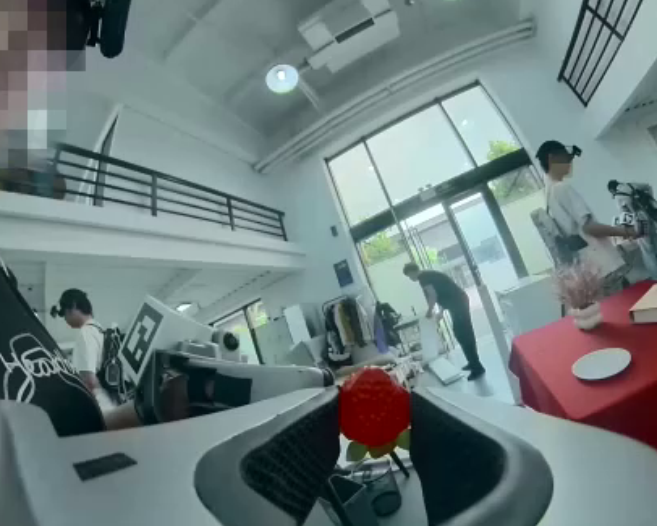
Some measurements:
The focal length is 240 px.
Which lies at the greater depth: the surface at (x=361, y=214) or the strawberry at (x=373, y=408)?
the surface at (x=361, y=214)
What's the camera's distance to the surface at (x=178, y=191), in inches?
128.1 in
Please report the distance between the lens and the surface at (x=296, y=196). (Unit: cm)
503.8 cm
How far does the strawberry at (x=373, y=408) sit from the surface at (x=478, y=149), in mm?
4789 mm
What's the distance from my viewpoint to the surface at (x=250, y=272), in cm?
447.0 cm
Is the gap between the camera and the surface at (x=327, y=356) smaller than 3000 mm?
no
